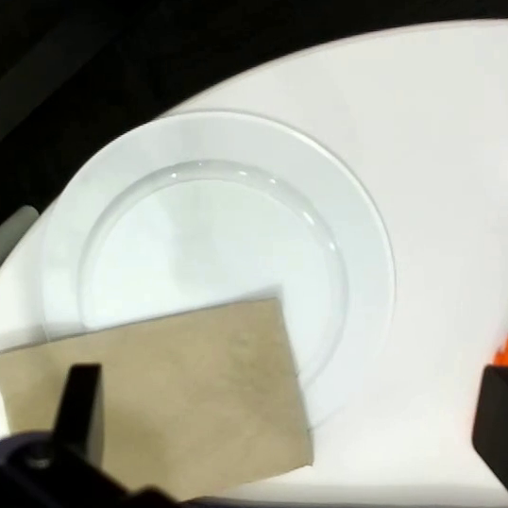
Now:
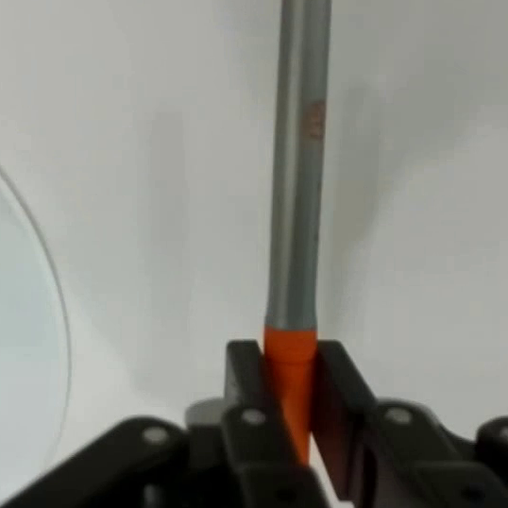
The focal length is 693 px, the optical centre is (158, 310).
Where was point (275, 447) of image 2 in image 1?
on the gripper
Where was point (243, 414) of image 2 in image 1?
on the gripper
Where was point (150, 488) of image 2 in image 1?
on the gripper
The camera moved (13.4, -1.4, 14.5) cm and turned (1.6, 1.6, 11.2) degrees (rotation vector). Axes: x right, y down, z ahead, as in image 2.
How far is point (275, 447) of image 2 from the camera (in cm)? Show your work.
Same point in image 1: it moves with the camera, so can't triangulate
Depth by eye ≈ 11.8 cm
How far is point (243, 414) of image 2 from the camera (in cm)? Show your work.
Same point in image 1: it moves with the camera, so can't triangulate
Depth by eye ≈ 12.9 cm
